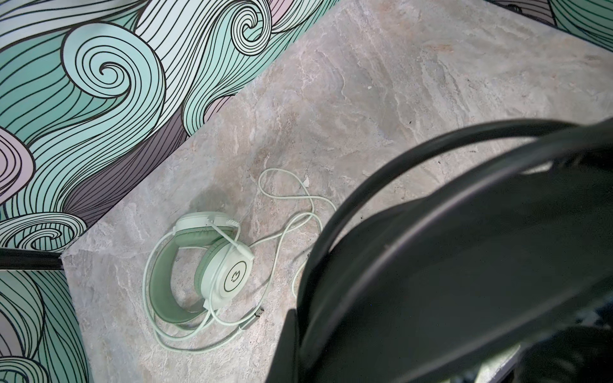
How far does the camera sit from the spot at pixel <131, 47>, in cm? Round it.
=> around 40 cm
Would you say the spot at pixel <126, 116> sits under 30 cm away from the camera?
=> nope
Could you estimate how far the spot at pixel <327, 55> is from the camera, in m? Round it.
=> around 0.54 m
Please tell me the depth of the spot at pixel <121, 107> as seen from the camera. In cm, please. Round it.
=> around 45 cm
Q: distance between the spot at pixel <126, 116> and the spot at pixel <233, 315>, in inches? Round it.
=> around 18 in
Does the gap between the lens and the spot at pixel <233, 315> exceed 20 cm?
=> yep
